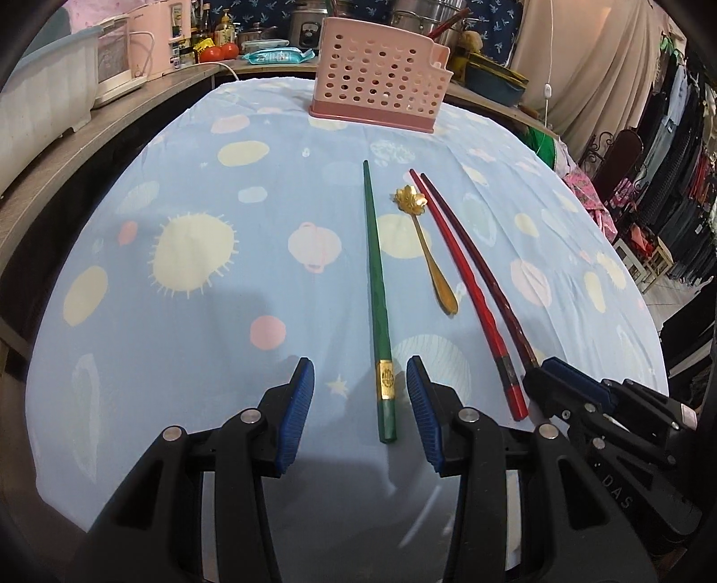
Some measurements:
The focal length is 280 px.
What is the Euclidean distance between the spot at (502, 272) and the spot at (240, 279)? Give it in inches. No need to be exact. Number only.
7
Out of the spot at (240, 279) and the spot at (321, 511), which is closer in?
spot at (321, 511)
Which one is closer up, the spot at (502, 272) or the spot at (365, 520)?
spot at (365, 520)
